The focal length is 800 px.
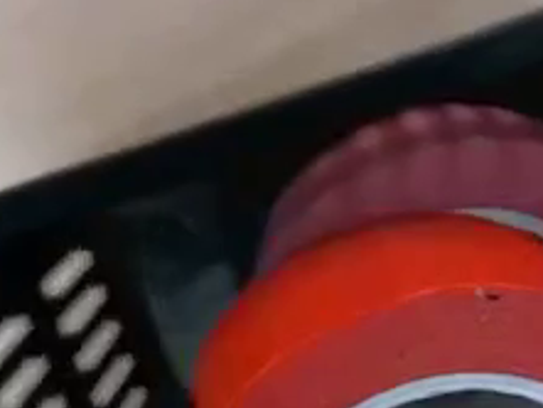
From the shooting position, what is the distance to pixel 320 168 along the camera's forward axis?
0.10 metres

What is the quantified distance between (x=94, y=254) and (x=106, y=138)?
20 mm

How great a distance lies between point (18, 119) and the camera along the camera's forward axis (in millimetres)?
136

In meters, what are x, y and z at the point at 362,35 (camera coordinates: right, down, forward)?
(0.014, -0.026, 0.131)

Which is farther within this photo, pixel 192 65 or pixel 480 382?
pixel 192 65

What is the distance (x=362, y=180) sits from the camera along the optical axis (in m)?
0.10

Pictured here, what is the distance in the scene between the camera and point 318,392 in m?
0.08

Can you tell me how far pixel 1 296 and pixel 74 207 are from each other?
0.03 meters

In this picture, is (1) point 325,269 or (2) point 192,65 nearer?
(1) point 325,269

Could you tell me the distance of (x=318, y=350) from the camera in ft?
0.26

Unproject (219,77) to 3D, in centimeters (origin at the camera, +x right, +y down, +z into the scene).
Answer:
(-0.9, -2.0, 13.3)

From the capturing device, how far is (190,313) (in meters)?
0.14

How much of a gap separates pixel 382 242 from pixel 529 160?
2.2cm

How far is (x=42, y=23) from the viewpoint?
131mm

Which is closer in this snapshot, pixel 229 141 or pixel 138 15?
pixel 229 141

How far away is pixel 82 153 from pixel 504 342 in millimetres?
82

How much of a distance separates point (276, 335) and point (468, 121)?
38 millimetres

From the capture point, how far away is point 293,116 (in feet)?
0.27

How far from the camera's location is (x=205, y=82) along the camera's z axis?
13.3 centimetres

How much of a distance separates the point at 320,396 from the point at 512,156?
0.128ft

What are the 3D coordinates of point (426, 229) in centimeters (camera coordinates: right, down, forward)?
(1.7, 0.3, 9.3)
